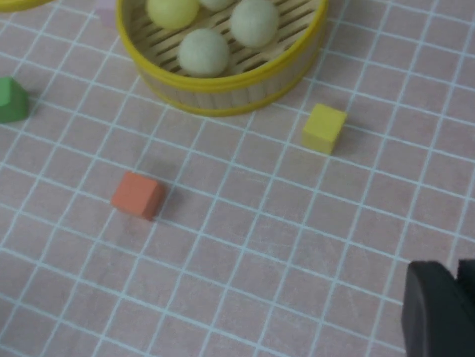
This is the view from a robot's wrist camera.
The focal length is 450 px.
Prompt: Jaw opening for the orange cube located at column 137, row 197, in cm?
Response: Somewhere near 4.5 cm.

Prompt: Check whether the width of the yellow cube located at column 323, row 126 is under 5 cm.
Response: Yes.

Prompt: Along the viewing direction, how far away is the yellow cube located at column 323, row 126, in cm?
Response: The yellow cube located at column 323, row 126 sits about 44.7 cm away.

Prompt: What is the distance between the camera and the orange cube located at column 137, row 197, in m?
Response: 0.449 m.

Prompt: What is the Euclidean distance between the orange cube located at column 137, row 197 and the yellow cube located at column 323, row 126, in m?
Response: Looks like 0.198 m.

